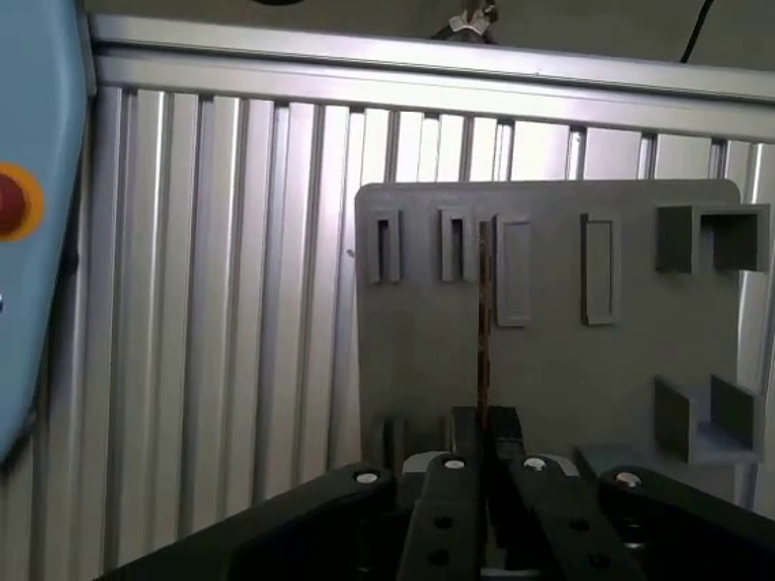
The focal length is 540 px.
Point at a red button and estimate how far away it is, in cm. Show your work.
Pixel: (14, 202)
Endpoints: (13, 179), (13, 232)
Size in the image = 232 - 179 = 53 px
Real size: about 2.5 cm
Distance = focal length * real size / size in the image = 540 * 2.5 / 53 = 25.5 cm
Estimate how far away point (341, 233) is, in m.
0.290
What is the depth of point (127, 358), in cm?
29.0
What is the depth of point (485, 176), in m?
0.289
